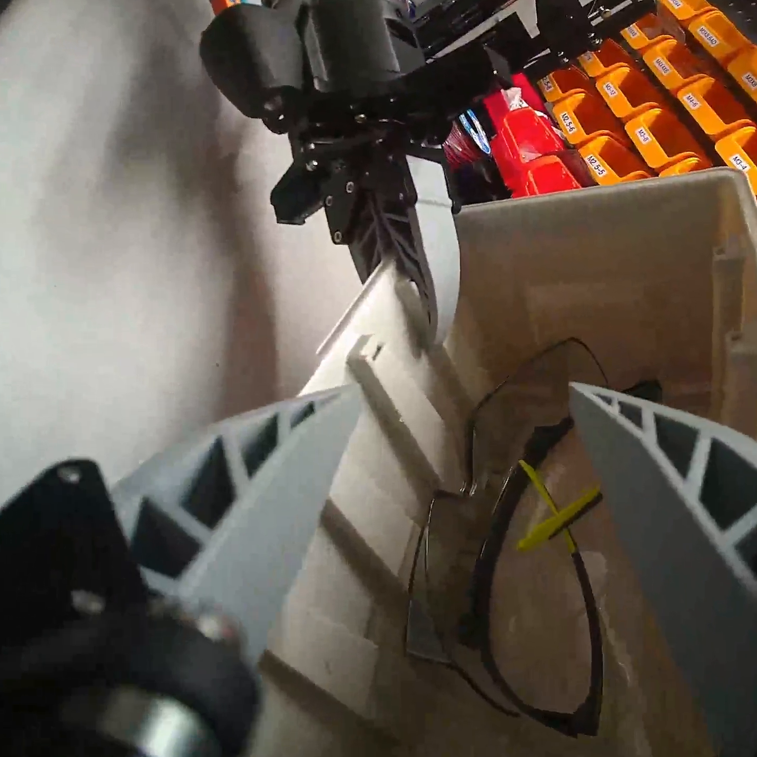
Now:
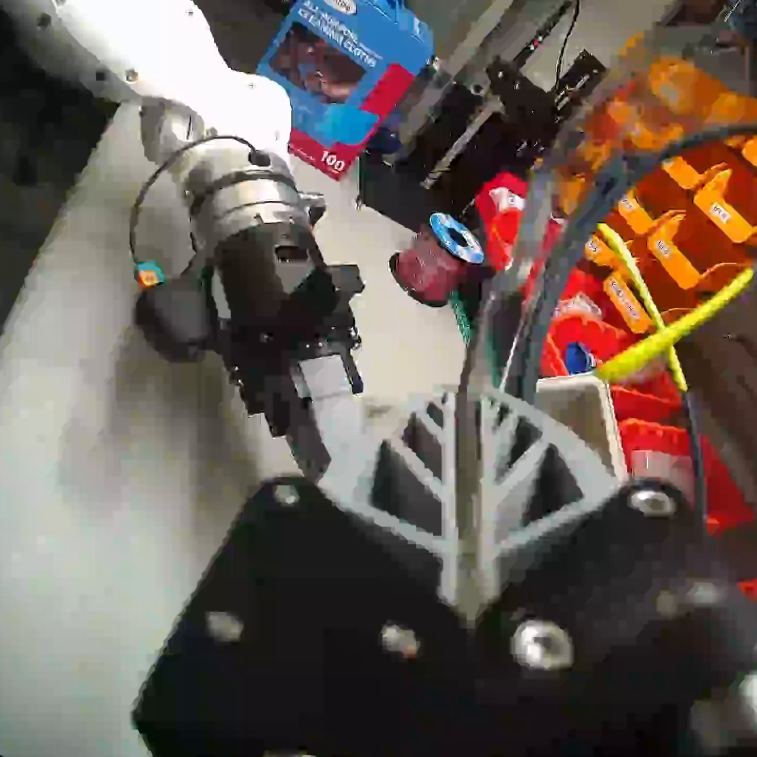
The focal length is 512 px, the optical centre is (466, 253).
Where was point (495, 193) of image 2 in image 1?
[508, 92]
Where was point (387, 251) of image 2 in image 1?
hidden
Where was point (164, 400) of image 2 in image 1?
[175, 178]
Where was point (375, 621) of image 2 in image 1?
on the gripper
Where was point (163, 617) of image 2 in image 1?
[157, 446]
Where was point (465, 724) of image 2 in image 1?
on the gripper
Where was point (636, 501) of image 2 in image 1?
on the gripper
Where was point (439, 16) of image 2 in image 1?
out of view
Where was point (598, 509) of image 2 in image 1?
on the gripper
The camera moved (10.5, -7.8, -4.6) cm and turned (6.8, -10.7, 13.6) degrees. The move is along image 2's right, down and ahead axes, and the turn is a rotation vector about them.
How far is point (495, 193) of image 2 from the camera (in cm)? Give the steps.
In image 1: (508, 92)
Lens distortion: small
With the camera's turn undone = (508, 92) rotated by (-6.8, 10.7, -13.6) degrees = (571, 136)
Parallax in x = 571 − 495 = 76 px
Pixels from centre = 571 − 466 = 105 px
Depth = (focal length × move right − pixels from centre × move ahead) / parallax = (512 × 10.5 − 105 × (-4.6)) / 76 = (5376 − (-483)) / 76 = 5859 / 76 = 77.1 cm
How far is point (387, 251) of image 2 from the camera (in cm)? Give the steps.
In image 1: hidden, so can't triangulate
Depth by eye ≈ 70.5 cm
